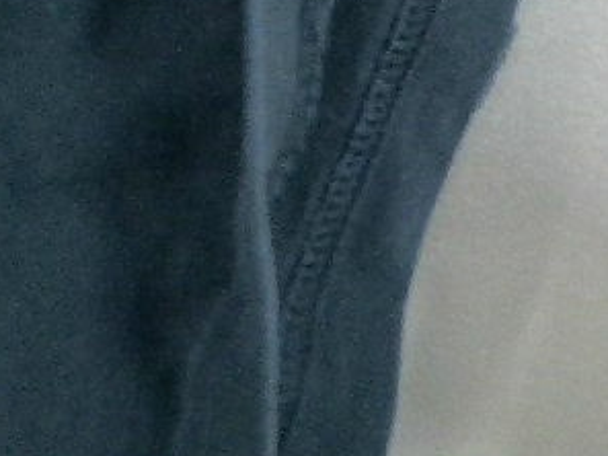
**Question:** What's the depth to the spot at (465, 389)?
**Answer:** 15.8 cm

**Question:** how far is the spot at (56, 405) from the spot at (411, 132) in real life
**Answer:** 6.4 cm

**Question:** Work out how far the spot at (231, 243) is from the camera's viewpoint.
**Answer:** 14.0 cm

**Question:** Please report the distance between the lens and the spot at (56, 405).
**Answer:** 13.5 cm

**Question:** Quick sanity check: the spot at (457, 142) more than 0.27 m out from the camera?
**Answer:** no

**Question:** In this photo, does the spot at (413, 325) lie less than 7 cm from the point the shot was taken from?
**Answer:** no

